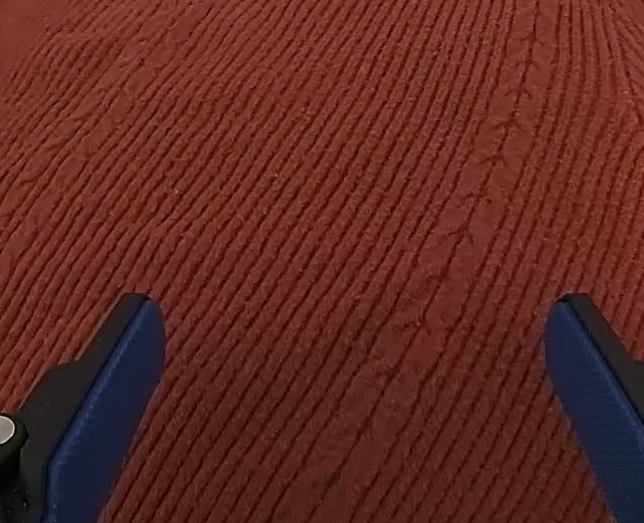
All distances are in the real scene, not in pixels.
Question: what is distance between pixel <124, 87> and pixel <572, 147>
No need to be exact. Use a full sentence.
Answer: As the crow flies, pixel <124, 87> to pixel <572, 147> is 12 centimeters.

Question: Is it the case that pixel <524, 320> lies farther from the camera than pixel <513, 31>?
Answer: nope

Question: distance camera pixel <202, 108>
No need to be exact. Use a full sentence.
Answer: As far as I can tell, pixel <202, 108> is 16 centimeters from the camera.

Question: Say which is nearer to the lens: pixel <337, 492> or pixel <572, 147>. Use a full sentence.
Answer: Of pixel <337, 492> and pixel <572, 147>, the shallower in depth is pixel <337, 492>.

